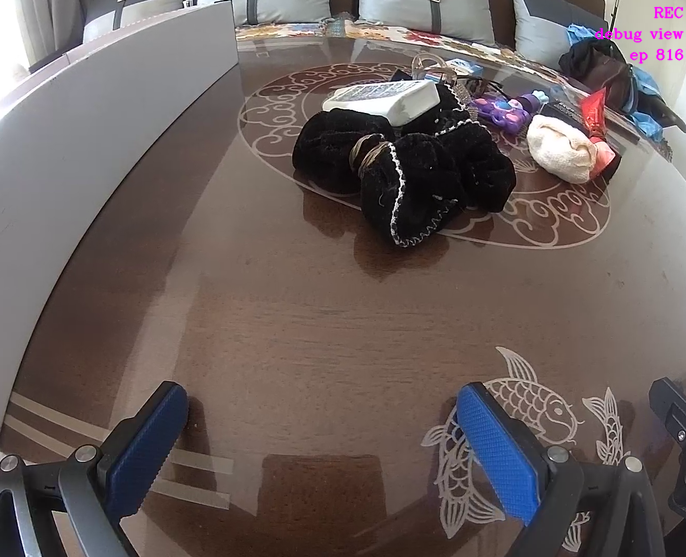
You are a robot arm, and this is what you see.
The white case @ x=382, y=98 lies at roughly 7.1 in from the camera.
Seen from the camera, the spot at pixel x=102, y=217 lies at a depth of 6.5 in.
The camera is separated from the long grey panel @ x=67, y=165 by 5.0 in.
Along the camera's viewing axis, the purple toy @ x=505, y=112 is 9.7 in out.
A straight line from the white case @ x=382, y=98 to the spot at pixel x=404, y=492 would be 8.2 in long.
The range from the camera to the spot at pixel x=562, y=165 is 7.5 in.
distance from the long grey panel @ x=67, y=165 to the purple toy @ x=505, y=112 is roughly 13.7 in
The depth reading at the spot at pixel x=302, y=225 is 6.4 in.
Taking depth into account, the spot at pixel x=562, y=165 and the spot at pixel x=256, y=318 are 9.4 in apart.
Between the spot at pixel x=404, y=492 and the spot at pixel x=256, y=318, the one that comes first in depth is the spot at pixel x=404, y=492.
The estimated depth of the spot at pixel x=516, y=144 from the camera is 9.6 in.
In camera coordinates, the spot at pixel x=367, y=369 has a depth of 4.7 in.
